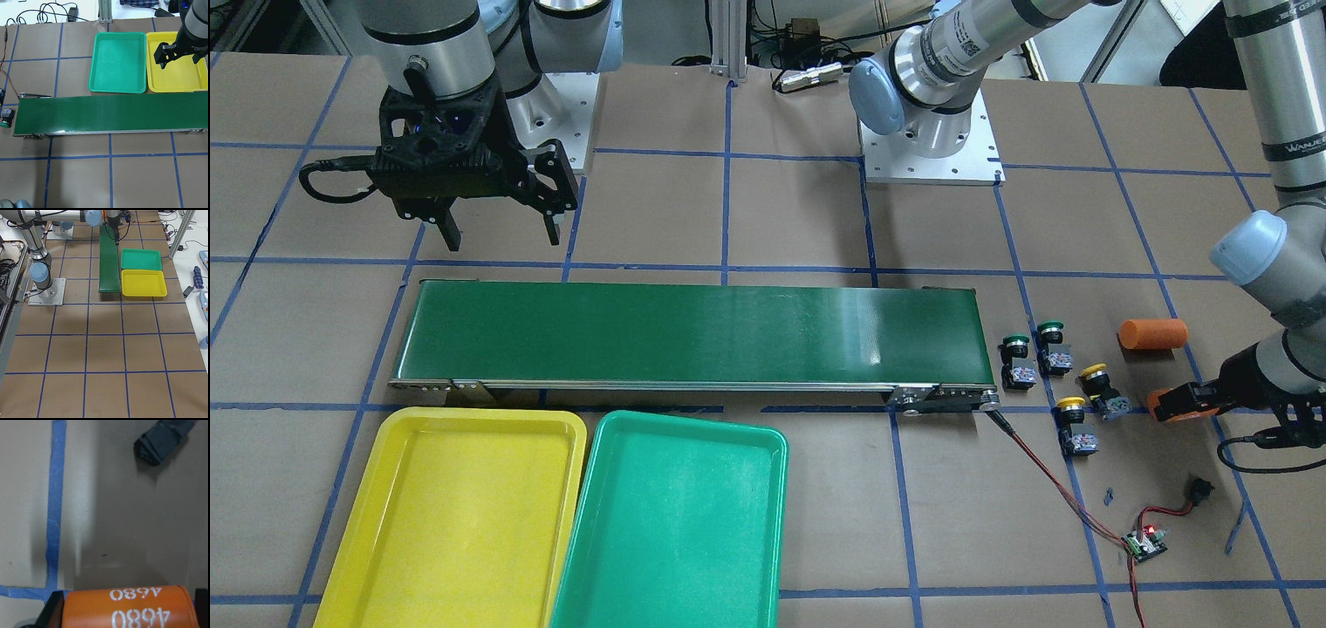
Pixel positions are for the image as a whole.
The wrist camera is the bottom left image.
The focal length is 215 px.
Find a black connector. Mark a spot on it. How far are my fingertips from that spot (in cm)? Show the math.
Where the fingertips would meet: pixel (127, 594), depth ≈ 16.0 cm
Black connector: pixel (161, 440), depth ≈ 13.4 cm
Forward = object depth − fingertip depth = 13.4 − 16.0 = -2.6 cm
Right of the fingertips ≈ 1.9 cm
Down from the fingertips ≈ -10.5 cm
Distance = √(forward² + right² + down²) = √((-2.6)² + 1.9² + (-10.5)²) = 11.0 cm
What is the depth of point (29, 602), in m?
0.168
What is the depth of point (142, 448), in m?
0.136
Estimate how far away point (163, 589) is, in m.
0.135
